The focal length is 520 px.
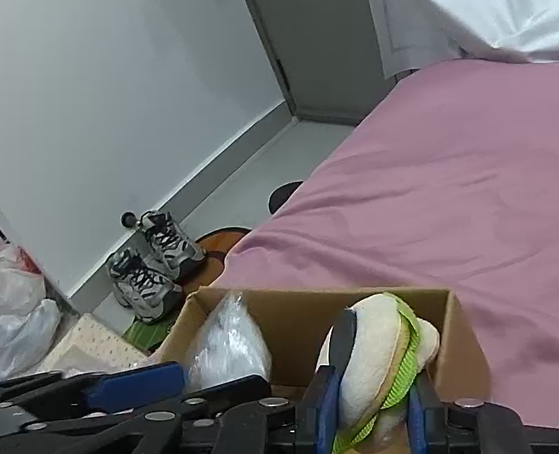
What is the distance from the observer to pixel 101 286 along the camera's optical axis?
133.9 centimetres

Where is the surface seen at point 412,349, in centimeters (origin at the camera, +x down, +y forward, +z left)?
(3.2, 13.0, -3.4)

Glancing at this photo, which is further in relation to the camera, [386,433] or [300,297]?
[300,297]

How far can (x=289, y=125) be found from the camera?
5.601ft

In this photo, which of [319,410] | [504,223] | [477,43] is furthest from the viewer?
[477,43]

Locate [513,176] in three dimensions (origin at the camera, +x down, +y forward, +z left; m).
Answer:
(-0.043, 0.398, -0.190)

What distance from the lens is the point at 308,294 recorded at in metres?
0.264

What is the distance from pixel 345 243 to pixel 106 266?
106.3cm

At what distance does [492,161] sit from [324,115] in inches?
48.70

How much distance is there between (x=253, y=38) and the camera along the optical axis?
1.568m

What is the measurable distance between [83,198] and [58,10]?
487 mm

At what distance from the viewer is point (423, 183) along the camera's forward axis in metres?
0.438

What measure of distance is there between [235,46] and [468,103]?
45.72 inches

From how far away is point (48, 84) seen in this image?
3.878ft

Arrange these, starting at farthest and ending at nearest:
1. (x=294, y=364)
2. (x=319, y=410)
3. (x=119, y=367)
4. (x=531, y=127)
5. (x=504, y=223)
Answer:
1. (x=119, y=367)
2. (x=531, y=127)
3. (x=504, y=223)
4. (x=294, y=364)
5. (x=319, y=410)

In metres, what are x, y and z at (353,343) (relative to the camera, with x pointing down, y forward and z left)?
(0.030, 0.133, -0.019)

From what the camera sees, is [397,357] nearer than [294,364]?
Yes

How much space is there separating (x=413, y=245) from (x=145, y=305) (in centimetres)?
88.9

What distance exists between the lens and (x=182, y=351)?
285 millimetres

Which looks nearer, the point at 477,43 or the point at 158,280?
the point at 477,43

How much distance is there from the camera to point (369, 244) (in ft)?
1.344

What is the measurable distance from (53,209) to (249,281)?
3.310 feet

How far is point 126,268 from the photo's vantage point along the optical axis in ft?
4.014
